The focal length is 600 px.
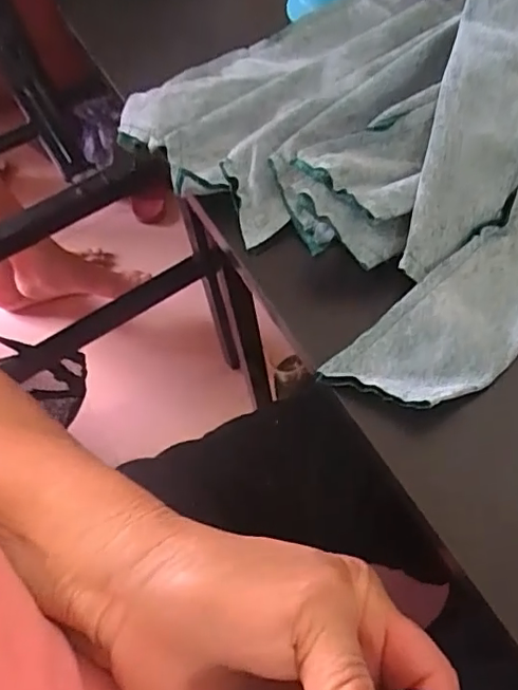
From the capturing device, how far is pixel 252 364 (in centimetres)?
101.4

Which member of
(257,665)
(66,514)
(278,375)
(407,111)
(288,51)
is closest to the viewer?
(257,665)

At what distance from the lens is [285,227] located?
305 mm

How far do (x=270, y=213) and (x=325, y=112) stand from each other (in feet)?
0.193

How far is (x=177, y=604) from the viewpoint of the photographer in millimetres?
188

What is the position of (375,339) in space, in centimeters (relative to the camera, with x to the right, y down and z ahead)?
(5.0, -0.1, 25.5)

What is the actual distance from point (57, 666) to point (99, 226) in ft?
4.118

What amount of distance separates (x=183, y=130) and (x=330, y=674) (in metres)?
0.265

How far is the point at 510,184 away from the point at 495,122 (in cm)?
2.8

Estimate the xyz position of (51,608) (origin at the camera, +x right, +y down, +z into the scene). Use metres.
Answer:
(-0.072, 0.092, 0.205)

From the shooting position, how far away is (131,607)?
193 millimetres

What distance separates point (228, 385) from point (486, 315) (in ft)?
3.007

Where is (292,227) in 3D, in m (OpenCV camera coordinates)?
(0.017, -0.056, 0.304)

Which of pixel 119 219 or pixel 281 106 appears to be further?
pixel 119 219

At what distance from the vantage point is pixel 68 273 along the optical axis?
111.8 centimetres

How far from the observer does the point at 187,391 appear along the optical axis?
119.0cm

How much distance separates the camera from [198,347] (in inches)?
45.47

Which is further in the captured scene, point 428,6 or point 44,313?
point 44,313

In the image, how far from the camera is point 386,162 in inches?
10.95

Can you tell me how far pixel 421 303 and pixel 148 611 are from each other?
16.1cm

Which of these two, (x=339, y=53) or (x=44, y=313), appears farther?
(x=44, y=313)

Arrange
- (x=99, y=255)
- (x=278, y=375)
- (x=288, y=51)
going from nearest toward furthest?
(x=288, y=51), (x=278, y=375), (x=99, y=255)

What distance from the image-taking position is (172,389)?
1.203 meters
